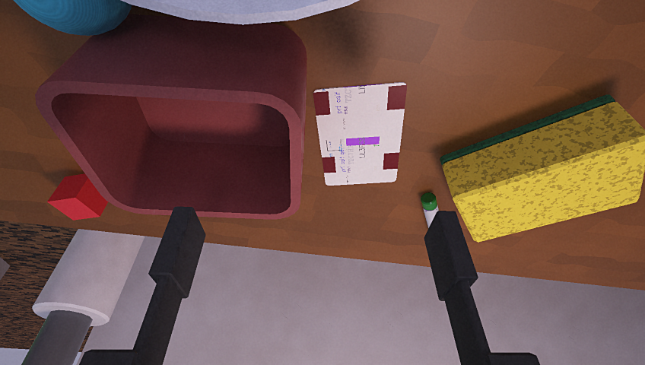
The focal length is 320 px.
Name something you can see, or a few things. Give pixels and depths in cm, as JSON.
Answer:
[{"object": "cube", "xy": [77, 198], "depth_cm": 22.7}, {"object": "marker", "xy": [429, 206], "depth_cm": 25.1}, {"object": "bin", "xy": [185, 134], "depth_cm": 20.8}, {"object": "card", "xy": [360, 131], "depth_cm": 20.8}, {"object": "sponge", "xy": [548, 170], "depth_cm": 18.0}]

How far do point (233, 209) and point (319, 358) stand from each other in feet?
1.635

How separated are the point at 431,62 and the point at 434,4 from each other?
30mm

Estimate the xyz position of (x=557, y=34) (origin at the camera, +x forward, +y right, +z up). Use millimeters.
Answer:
(160, 118, 74)

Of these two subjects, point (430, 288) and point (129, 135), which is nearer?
point (129, 135)

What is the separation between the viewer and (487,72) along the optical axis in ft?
0.578

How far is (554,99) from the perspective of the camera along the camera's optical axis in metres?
0.189

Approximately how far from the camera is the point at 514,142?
19.9 centimetres

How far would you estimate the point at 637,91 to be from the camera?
185 millimetres

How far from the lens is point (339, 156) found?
22.5 cm

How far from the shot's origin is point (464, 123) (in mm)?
203

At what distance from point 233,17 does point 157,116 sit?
12.3 centimetres

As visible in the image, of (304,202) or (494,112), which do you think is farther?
(304,202)

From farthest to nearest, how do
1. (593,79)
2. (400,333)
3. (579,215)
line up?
(400,333), (579,215), (593,79)

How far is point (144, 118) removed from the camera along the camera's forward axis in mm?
197

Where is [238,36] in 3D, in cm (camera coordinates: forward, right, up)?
(14.6, -3.8, 6.6)

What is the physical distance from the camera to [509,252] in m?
0.329

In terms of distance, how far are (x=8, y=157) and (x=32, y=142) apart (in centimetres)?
3.1
